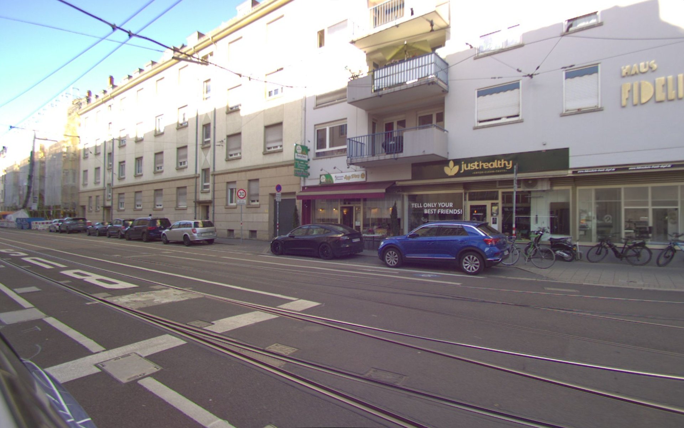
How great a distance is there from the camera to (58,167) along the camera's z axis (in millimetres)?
44950

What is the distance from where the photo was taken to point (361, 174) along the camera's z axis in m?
17.7

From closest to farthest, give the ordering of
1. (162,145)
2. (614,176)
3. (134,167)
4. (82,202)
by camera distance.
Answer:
(614,176) < (162,145) < (134,167) < (82,202)

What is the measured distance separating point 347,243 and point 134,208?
95.6ft

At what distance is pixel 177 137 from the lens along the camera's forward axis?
2965 centimetres

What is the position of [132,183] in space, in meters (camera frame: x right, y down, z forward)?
(-20.27, -2.78, 35.23)

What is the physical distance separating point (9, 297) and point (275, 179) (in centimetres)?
1560

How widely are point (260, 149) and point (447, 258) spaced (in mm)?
15486

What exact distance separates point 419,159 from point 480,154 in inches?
98.0

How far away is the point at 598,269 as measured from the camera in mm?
10559

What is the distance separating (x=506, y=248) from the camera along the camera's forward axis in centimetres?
1016

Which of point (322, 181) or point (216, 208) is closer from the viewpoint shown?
point (322, 181)

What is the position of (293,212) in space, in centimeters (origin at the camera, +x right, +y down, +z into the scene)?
(-262, -3, 2133)

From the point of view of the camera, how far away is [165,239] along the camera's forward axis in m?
22.4

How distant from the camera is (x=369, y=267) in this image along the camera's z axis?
38.4 ft

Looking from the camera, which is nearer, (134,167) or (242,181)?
(242,181)

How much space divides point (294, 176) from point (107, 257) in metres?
9.25

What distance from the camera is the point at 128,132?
118 feet

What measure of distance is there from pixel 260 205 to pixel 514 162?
14786mm

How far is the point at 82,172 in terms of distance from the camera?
44.8 metres

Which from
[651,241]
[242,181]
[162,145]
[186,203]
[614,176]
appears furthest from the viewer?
[162,145]

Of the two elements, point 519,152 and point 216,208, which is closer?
point 519,152

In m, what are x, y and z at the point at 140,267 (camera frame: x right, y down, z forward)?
(-5.99, 1.62, 10.84)
